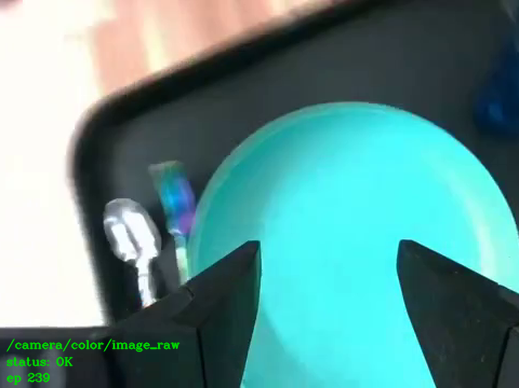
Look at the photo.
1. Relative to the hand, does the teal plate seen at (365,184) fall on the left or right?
right
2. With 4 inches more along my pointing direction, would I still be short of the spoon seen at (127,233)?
yes
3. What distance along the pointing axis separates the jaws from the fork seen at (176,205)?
8.0 inches
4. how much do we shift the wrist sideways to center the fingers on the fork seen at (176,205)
left: 5.0 inches
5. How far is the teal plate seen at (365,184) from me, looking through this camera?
11.4 inches
